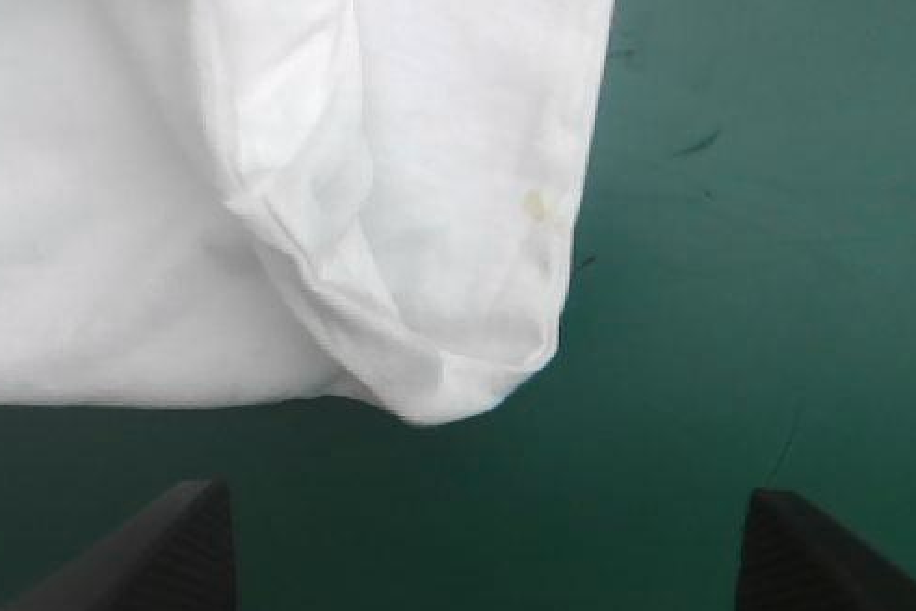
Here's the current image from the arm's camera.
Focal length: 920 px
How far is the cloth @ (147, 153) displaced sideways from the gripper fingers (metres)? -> Left: 0.063 m
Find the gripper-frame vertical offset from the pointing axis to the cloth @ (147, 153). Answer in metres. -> Up: 0.040 m
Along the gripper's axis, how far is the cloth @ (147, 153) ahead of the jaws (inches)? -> 2.6 in
